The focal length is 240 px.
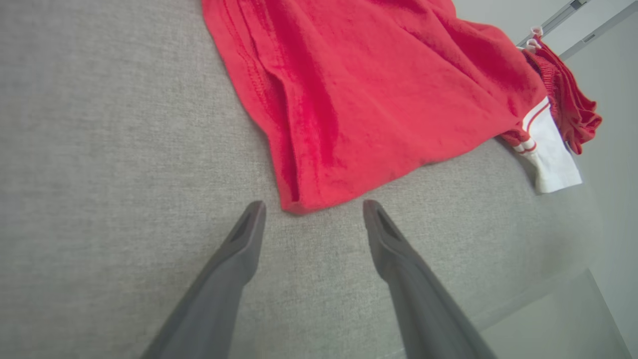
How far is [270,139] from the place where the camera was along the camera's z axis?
0.432 feet

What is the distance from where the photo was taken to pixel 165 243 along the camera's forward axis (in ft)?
0.330

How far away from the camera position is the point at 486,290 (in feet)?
0.591

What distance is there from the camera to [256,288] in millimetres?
112

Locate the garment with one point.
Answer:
(373, 89)

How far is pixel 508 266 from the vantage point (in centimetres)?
20.6

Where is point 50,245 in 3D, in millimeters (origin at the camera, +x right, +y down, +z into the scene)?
(-96, 20, 83)

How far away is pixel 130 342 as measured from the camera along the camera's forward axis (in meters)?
0.087

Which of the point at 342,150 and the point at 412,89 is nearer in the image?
the point at 342,150

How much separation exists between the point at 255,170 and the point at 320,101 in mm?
54

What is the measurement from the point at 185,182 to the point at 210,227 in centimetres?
2.4

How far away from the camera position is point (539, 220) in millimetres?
252

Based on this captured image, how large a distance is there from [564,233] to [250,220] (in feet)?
1.199

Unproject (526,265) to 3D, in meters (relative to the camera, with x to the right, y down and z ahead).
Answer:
(0.194, 0.070, 0.220)

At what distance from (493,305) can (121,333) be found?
0.225m

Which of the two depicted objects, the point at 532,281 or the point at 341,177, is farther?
the point at 532,281

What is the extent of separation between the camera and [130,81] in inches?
4.43

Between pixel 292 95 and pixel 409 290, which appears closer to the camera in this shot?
pixel 409 290
